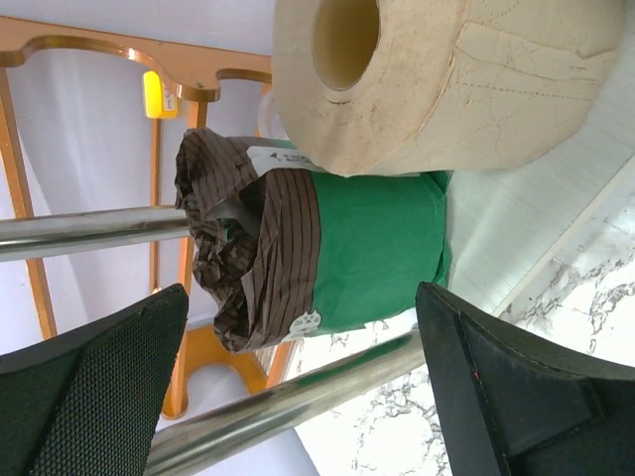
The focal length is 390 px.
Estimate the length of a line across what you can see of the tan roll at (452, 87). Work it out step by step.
Real size ≈ 14.5 cm
Endpoints: (275, 87), (600, 87)
Size in the image = 600 - 275 = 325 px
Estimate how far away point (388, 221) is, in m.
0.213
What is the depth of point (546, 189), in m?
0.195
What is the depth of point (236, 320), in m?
0.207
